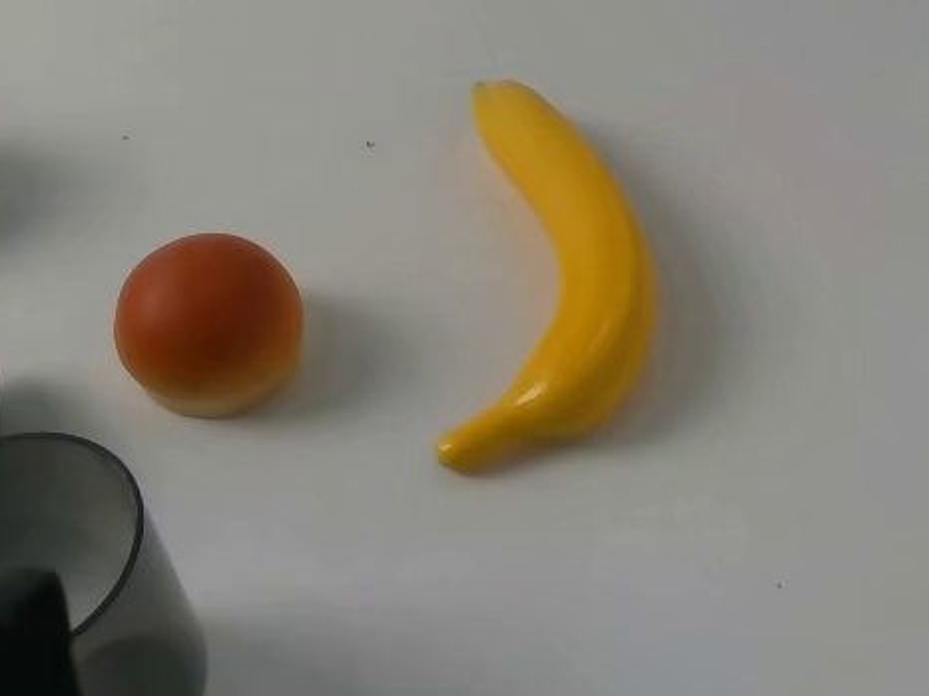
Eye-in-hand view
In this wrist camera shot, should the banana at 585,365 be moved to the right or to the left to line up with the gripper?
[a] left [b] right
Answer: [a]
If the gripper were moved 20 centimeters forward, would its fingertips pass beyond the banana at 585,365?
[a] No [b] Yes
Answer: [a]
